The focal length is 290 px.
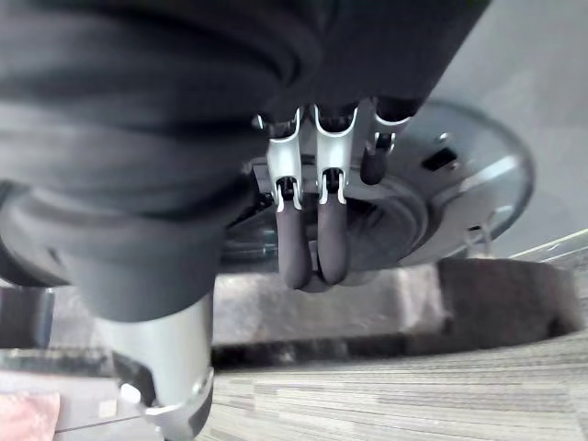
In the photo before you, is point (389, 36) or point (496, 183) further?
point (496, 183)

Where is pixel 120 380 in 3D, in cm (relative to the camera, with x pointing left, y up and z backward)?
(4.5, -4.1, -8.1)

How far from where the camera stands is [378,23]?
61 mm

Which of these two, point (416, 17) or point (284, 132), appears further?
point (284, 132)

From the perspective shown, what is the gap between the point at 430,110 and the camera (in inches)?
5.94

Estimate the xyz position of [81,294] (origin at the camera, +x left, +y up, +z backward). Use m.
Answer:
(0.048, -0.014, -0.070)

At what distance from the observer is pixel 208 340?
8.9cm

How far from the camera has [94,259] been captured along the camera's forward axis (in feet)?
0.200

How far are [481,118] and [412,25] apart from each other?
12.1cm

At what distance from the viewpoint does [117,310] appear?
7.0cm

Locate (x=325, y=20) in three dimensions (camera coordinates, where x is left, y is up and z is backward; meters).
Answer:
(-0.009, 0.042, -0.058)

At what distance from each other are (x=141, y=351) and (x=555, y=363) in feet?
1.859

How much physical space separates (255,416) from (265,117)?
1.286 metres

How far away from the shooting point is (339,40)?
65mm

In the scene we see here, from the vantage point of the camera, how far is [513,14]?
0.108 metres

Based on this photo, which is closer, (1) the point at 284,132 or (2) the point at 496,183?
(1) the point at 284,132

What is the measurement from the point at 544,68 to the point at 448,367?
55.8cm

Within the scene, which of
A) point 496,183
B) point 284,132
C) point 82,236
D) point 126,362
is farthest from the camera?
point 496,183

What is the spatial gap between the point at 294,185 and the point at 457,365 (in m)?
0.559

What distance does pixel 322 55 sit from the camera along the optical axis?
0.221ft

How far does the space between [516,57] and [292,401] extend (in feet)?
3.395

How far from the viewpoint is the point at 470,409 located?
502 mm

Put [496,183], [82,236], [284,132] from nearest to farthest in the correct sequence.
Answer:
1. [82,236]
2. [284,132]
3. [496,183]
